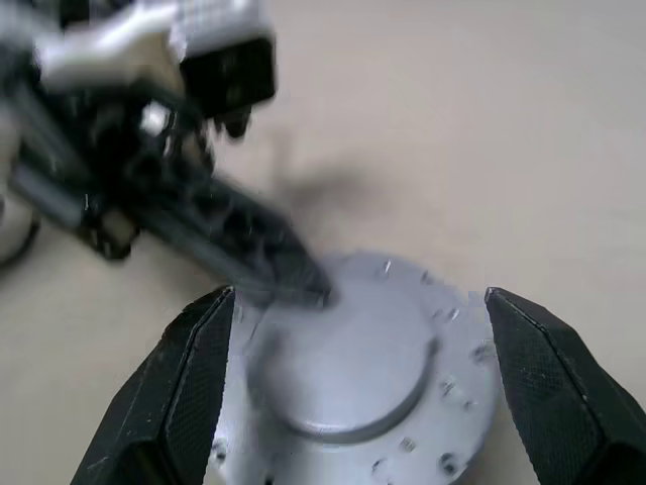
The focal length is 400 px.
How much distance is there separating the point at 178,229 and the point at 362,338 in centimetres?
6.5

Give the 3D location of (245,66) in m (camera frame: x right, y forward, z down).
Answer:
(-0.027, 0.148, -0.065)

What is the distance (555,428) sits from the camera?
70mm

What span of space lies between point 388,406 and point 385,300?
3.3 centimetres

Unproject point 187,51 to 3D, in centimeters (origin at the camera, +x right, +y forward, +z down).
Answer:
(-4.5, 13.5, -6.5)

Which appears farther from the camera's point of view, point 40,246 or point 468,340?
point 40,246

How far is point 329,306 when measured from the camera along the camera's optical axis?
0.404 feet

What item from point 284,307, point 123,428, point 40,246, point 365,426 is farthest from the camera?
point 40,246

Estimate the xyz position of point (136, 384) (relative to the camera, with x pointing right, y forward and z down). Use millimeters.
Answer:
(-31, 68, 25)

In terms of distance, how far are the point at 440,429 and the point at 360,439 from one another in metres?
0.021

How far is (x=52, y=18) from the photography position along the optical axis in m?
0.132

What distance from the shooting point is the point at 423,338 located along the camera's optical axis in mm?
114

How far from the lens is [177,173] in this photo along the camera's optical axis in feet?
0.403

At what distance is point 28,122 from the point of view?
4.35 inches

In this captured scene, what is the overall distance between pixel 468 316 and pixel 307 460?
62 millimetres

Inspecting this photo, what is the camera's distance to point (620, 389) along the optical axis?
0.067m

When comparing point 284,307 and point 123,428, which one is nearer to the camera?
point 123,428

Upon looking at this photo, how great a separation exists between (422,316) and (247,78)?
108mm

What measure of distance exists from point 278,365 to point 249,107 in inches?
4.07

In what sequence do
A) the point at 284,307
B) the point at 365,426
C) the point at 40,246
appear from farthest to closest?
the point at 40,246, the point at 284,307, the point at 365,426

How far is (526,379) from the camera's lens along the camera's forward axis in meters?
0.081

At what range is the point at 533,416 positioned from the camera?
77 millimetres
